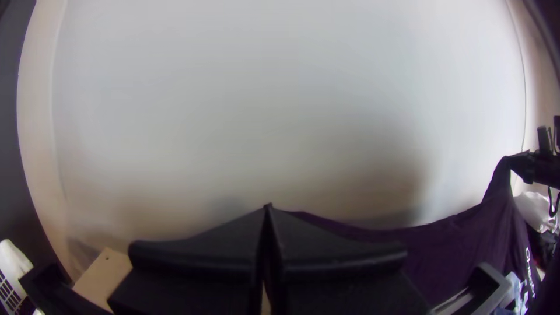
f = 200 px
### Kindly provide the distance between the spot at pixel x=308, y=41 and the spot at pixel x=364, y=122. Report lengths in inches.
around 6.5 inches

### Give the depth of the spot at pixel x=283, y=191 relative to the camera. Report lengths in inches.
around 13.8 inches

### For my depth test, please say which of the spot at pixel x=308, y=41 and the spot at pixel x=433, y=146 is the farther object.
the spot at pixel x=433, y=146

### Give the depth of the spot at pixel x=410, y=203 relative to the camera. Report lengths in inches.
around 14.3 inches

